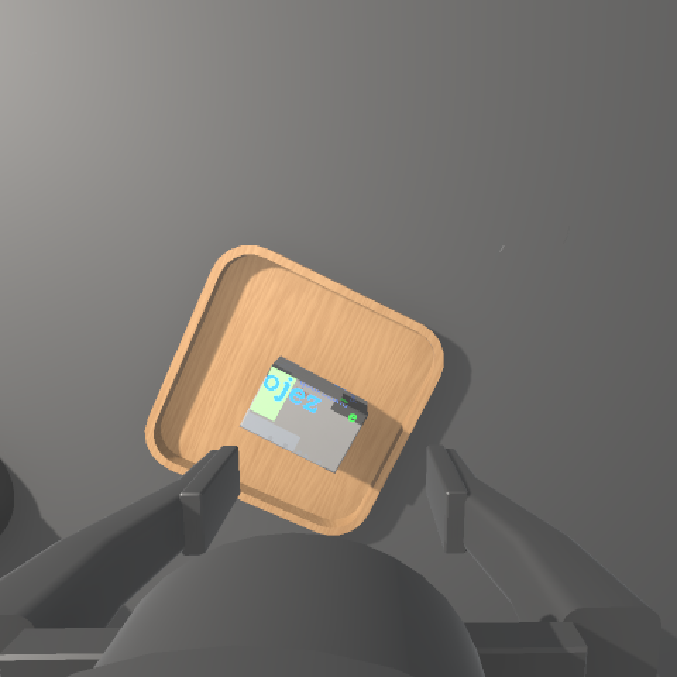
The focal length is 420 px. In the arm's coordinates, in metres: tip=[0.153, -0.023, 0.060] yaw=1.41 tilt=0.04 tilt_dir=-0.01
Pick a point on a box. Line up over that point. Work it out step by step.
Box: pixel (305, 415)
Where the gripper would land: (344, 384)
Offset right in the picture ≈ -0.021 m
Offset up in the picture ≈ -0.009 m
Picture right, in the arm's axes = (cos(yaw), sin(yaw)) = (cos(1.41), sin(1.41)) = (0.160, 0.987)
Picture up, in the arm's axes = (-sin(yaw), cos(yaw)) = (-0.987, 0.160)
Move = offset right × picture right + offset up × picture up = -0.021 × (0.160, 0.987) + (-0.009) × (-0.987, 0.160) = (0.006, -0.022) m
New position = tip + move = (0.153, -0.023) + (0.006, -0.022) = (0.159, -0.045) m
Length of the move = √(0.006² + (-0.022)²) = 0.023 m
Already lined up (within 0.02 m)? 0.023 ≥ 0.02, so no
